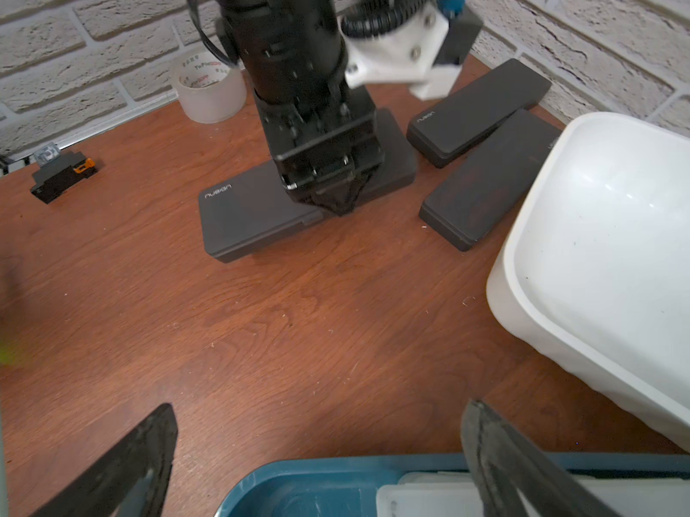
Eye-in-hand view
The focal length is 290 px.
What's the distance from my viewpoint to the white tub seen at x=526, y=268?
Options: 66.6 centimeters | 31.3 centimeters | 141.6 centimeters
Answer: 31.3 centimeters
What's the distance from my viewpoint to the matte black pencil case seen at x=244, y=219?
Options: 26.1 centimeters | 52.7 centimeters
Answer: 26.1 centimeters
What's the distance from my viewpoint to the spot at x=88, y=456?
Options: 23.8 centimeters | 15.2 centimeters
Answer: 23.8 centimeters
What's the distance from my viewpoint to the spot at x=15, y=72?
Options: 49.4 centimeters | 35.2 centimeters | 25.0 centimeters | 17.8 centimeters
Answer: 35.2 centimeters
What's the distance from my viewpoint to the spot at x=156, y=38?
Options: 27.0 centimeters | 41.9 centimeters
Answer: 41.9 centimeters
What's the distance from my viewpoint to the spot at x=66, y=356?
Options: 5.7 centimeters | 12.4 centimeters | 26.9 centimeters | 58.5 centimeters
Answer: 26.9 centimeters
Which object, the spot at x=515, y=309 or the spot at x=634, y=153, has more distance to the camera?
Options: the spot at x=634, y=153 | the spot at x=515, y=309
Answer: the spot at x=634, y=153
